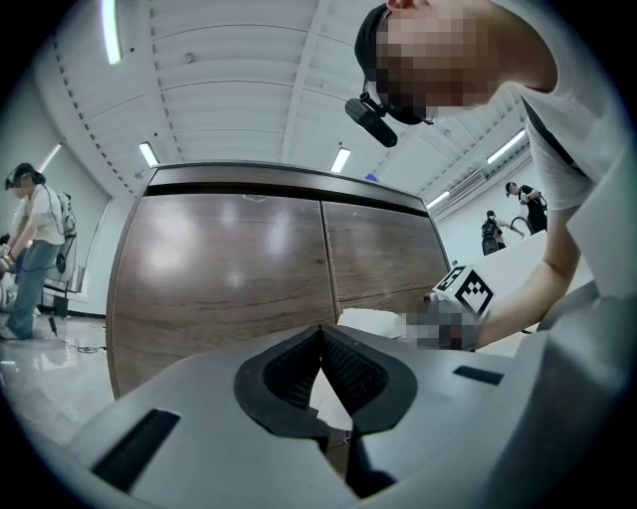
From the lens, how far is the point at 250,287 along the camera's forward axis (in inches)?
8.00

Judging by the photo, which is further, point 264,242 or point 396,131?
point 396,131

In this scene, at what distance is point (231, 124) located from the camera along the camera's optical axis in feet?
5.578

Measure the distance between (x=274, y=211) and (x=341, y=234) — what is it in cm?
14.0

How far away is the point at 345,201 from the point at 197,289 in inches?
13.30

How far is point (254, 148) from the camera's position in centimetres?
221.2

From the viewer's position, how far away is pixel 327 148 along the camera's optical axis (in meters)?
2.431

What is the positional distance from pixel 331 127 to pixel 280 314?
2840 mm

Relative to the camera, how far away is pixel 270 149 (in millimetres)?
2297

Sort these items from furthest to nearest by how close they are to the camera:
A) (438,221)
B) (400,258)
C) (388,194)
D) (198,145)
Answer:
(438,221)
(198,145)
(388,194)
(400,258)

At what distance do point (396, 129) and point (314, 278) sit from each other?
10.529 feet

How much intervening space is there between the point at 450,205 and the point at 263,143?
5.382 m

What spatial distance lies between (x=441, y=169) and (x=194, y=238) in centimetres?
469.7

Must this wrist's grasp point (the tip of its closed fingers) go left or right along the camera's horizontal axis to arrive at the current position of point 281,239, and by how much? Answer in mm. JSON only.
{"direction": "left", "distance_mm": 75}

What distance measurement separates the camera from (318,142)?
2.301m

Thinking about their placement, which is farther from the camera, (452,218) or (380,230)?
(452,218)

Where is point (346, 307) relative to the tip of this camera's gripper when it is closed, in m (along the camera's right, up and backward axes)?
(0.037, -0.043, -0.140)

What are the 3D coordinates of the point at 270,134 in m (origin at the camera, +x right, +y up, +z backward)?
(-0.830, 1.940, -2.028)

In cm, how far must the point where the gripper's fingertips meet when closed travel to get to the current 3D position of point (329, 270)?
15.5

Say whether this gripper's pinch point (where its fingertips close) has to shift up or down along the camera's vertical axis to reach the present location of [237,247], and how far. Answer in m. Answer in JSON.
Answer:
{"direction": "up", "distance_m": 0.062}

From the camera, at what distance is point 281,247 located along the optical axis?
245 mm

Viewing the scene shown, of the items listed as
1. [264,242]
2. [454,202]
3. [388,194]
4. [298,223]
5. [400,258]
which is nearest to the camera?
[264,242]

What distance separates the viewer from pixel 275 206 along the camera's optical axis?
270 millimetres

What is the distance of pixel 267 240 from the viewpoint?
239 mm

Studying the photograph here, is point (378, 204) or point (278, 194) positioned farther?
point (378, 204)

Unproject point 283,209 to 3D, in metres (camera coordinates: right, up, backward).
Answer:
(-0.071, 0.082, -0.274)

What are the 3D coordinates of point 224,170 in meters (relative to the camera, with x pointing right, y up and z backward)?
(-0.197, 0.168, -0.254)
